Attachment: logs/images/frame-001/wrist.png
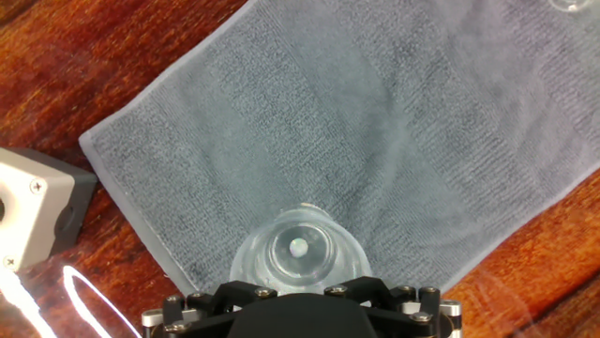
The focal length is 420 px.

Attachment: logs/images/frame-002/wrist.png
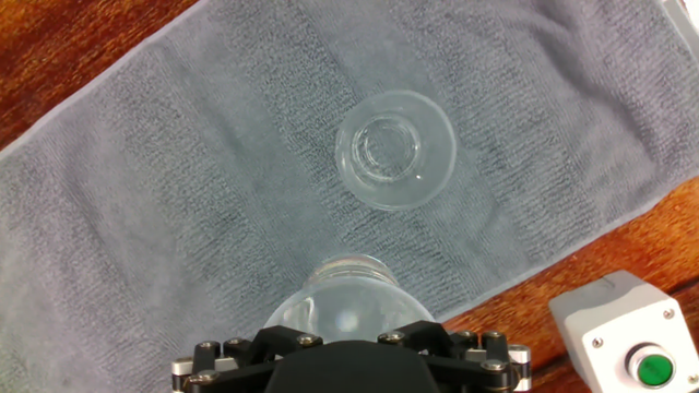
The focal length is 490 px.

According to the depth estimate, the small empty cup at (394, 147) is 15.7 inches from the camera.
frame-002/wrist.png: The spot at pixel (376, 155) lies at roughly 15.7 inches from the camera.
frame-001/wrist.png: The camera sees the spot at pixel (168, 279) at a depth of 15.9 inches.
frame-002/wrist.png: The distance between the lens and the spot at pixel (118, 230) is 16.4 inches.
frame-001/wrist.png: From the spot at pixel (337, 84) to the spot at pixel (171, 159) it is 6.6 inches.
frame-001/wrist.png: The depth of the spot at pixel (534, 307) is 16.1 inches.
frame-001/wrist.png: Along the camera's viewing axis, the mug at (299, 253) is 14.7 inches out.
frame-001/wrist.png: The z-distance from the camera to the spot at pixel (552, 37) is 15.3 inches.
